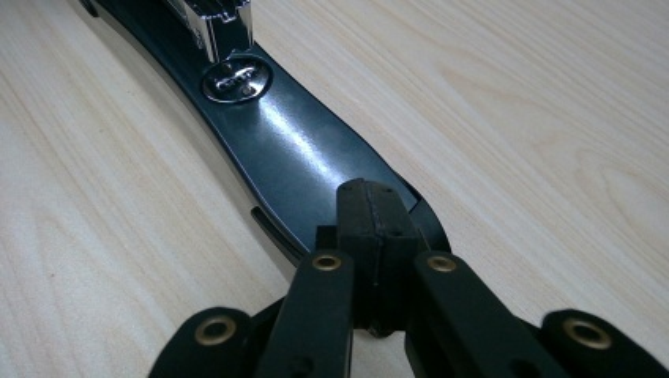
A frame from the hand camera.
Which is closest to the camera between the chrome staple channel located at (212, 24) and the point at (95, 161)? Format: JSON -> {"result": "chrome staple channel located at (212, 24)"}
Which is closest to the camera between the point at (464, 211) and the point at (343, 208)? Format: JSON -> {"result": "point at (343, 208)"}
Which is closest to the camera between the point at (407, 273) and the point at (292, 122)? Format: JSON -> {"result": "point at (407, 273)"}
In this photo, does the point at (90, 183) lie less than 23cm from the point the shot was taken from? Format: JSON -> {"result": true}
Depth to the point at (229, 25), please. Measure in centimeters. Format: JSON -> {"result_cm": 11.2}
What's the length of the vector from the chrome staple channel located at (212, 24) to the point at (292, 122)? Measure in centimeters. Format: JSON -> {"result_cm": 4.2}
